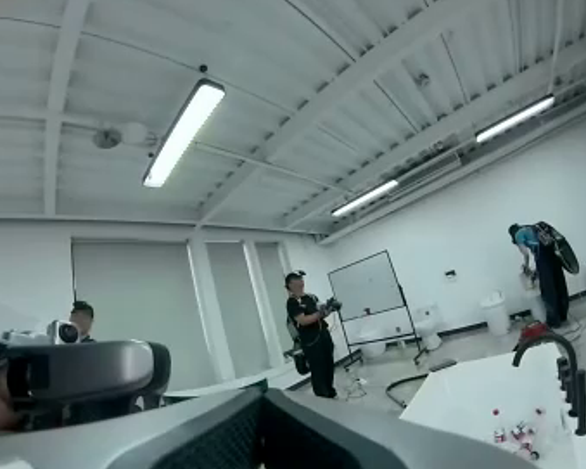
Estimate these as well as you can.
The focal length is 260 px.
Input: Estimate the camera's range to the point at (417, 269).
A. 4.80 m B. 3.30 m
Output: A
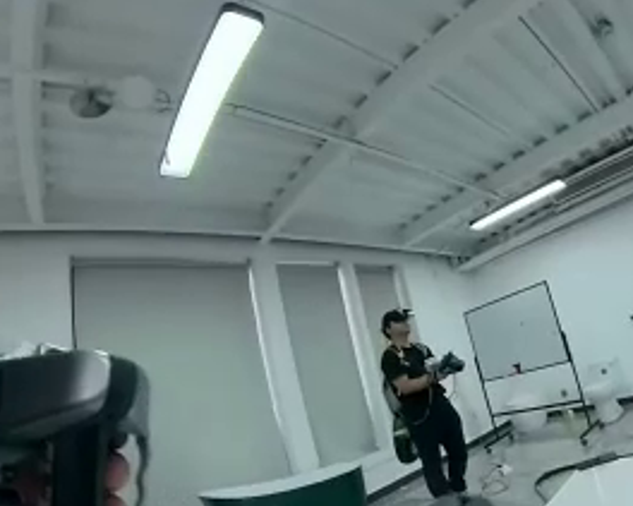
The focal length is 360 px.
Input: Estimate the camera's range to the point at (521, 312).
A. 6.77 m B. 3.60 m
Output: B
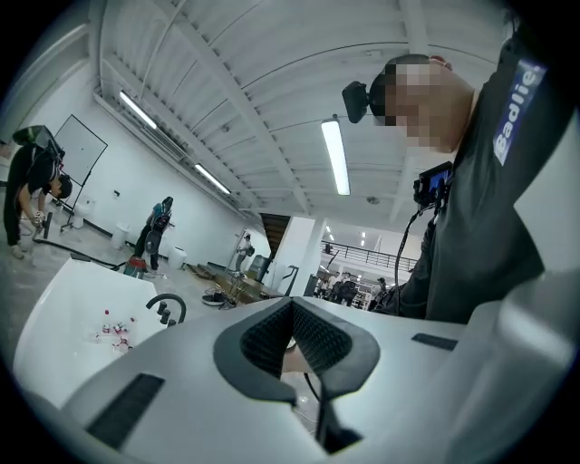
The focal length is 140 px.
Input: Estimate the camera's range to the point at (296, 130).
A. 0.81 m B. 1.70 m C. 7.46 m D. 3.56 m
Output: B
